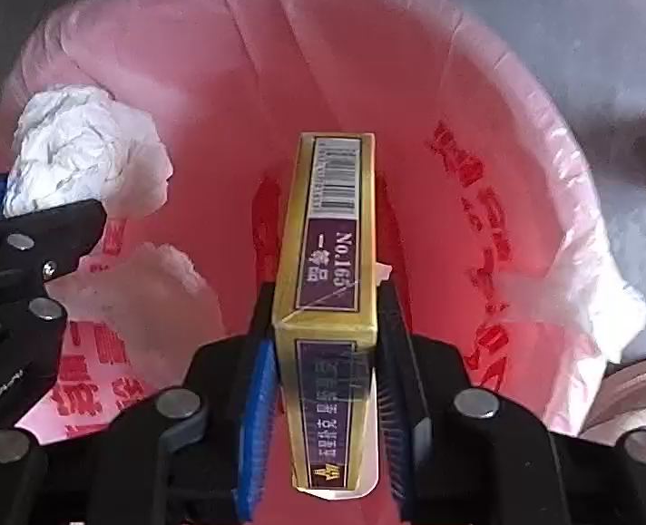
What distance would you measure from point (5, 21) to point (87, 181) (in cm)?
53.9

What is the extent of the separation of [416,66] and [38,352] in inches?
6.67

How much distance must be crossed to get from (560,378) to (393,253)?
0.261 meters

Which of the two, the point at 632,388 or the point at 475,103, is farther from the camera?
the point at 632,388

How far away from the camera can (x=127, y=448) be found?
7.1cm

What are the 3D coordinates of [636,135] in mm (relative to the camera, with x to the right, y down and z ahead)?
(267, -98, 412)

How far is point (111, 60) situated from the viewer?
21.8 cm

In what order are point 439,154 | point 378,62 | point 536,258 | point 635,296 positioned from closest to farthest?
point 635,296 → point 536,258 → point 378,62 → point 439,154

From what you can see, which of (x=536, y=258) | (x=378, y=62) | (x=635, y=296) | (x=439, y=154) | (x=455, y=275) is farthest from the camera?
(x=455, y=275)

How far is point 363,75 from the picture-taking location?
23.7cm

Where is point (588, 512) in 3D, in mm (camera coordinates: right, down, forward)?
(37, 37, 68)

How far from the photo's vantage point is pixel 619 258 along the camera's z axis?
0.413 m

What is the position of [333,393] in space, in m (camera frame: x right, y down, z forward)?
(0.002, 0.028, 0.117)

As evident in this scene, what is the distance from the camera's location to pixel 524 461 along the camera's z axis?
0.068 m

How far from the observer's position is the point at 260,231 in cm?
42.6

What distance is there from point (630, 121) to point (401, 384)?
0.428 m

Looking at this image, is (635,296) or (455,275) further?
(455,275)

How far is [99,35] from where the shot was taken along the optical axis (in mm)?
203

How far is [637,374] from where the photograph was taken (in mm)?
385

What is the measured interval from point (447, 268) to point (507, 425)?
0.921 ft

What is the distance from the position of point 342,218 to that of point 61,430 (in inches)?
7.54

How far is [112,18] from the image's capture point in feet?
0.651

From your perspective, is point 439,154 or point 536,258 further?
point 439,154
